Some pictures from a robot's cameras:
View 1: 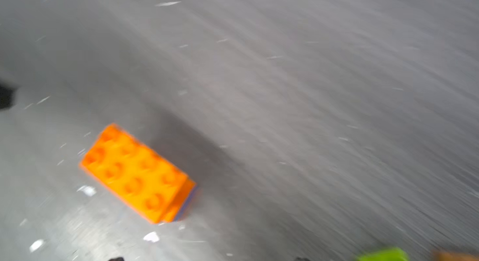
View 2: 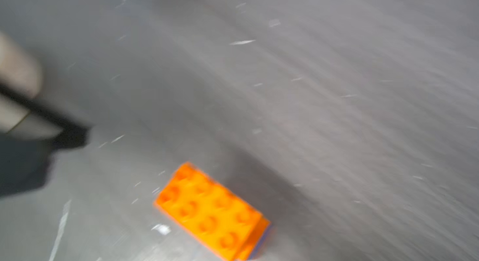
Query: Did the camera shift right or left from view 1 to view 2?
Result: Left.
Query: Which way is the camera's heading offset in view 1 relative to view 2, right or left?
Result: Right.
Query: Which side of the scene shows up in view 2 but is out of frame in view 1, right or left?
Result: Left.
